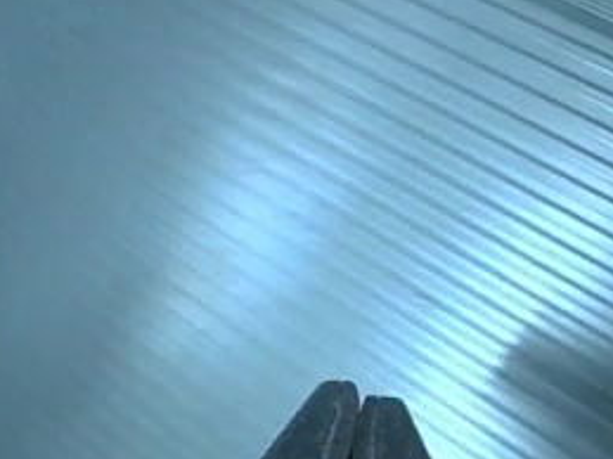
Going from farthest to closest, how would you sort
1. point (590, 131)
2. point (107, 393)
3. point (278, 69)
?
point (107, 393), point (278, 69), point (590, 131)

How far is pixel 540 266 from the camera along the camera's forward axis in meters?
0.17

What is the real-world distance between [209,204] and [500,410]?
0.07m

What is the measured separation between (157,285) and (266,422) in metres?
0.04

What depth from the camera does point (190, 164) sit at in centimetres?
20.9

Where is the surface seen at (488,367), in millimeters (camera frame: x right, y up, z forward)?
(32, -24, 175)

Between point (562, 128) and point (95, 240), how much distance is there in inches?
4.14

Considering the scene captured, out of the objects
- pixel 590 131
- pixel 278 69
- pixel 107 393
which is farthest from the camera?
pixel 107 393

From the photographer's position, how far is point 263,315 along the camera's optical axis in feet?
0.65

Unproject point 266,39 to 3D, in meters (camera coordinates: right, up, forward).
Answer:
(-0.007, 0.036, 0.198)

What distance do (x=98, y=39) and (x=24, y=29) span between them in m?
0.02

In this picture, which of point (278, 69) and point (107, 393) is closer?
point (278, 69)

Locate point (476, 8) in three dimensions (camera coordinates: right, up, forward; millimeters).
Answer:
(30, 38, 175)

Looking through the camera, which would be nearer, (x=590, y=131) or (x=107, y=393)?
(x=590, y=131)

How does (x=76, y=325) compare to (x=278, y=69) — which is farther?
(x=76, y=325)

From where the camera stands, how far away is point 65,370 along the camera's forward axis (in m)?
0.23

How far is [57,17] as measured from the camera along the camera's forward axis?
0.748ft

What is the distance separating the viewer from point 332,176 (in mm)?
191

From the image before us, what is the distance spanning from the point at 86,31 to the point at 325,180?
68 millimetres

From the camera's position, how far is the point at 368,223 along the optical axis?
0.19 m

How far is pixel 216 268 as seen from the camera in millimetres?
205

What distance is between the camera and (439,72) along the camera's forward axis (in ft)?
0.59

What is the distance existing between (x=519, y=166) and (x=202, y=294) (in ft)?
0.23
